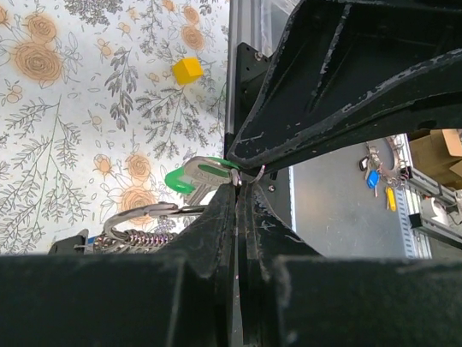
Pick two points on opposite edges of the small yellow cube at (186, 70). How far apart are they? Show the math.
True size ≈ 3.5 cm
Endpoints: (175, 75), (200, 66)
Size in pixels = √((200 - 175)² + (75 - 66)²) = 27 px
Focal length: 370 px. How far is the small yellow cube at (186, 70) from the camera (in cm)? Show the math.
Distance from the camera = focal length × true size / size in pixels = 370 × 3.5 / 27 = 48.0 cm
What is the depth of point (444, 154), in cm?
273.8
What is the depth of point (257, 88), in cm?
54.1
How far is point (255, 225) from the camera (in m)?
0.094
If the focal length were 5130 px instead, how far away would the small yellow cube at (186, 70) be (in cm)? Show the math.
Distance from the camera = focal length × true size / size in pixels = 5130 × 3.5 / 27 = 665.0 cm
